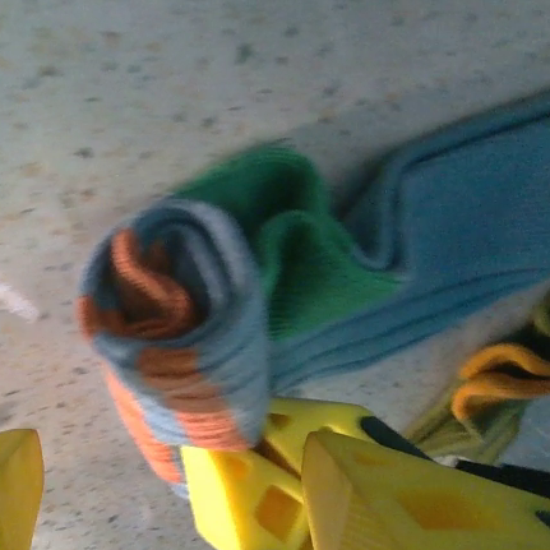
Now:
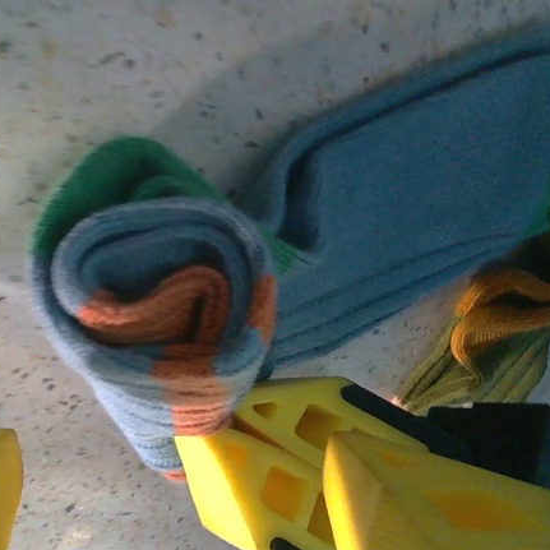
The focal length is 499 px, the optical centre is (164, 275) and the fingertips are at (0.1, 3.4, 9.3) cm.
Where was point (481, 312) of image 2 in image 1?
[484, 377]
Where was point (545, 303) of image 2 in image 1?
[538, 376]
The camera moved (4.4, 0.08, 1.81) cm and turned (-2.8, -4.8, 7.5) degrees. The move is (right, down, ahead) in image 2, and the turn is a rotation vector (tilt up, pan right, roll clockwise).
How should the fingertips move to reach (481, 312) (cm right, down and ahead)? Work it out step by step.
Same point in image 1: (484, 377)
Lens distortion: small
With the camera's turn undone = (484, 377) rotated by (2.8, 4.8, -7.5) degrees = (554, 310)
Disparity in x = 554 - 481 = 73 px
Pixels from centre = 554 - 164 = 390 px
Depth = (focal length * move right - pixels from centre * move ahead) / disparity = (499 * 4.4 - 390 * 1.81) / 73 = (2195.6 - 705.9) / 73 = 1489.7 / 73 = 20.4 cm
Right of the camera = (x - centre x) * depth / focal length = (481 - 164) * 20.4 / 499 = 13.0 cm
Down from the camera = (y - centre y) * depth / focal length = (312 - 275) * 20.4 / 499 = 1.5 cm
From the fingertips = (right, down, depth) - fingertips = (13.0, 1.5, 20.4) - (0.1, 3.4, 9.3) = (12.9, -1.9, 11.1) cm
If I closed now, would that point be between the fingertips? no
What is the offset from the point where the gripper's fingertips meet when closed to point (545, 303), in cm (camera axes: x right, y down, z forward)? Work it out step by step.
Same point in image 1: (538, 376)
Lens distortion: small
With the camera's turn undone = (538, 376) rotated by (2.8, 4.8, -7.5) degrees = (614, 302)
Disparity in x = 614 - 545 = 69 px
Pixels from centre = 614 - 164 = 450 px
Depth = (focal length * move right - pixels from centre * move ahead) / disparity = (499 * 4.4 - 450 * 1.81) / 69 = (2195.6 - 814.5) / 69 = 1381.1 / 69 = 20.0 cm
Right of the camera ≈ 15.5 cm
Down from the camera ≈ 1.1 cm
From the fingertips = (right, down, depth) - fingertips = (15.5, 1.1, 20.0) - (0.1, 3.4, 9.3) = (15.4, -2.3, 10.7) cm
If I closed now, would that point be between the fingertips? no
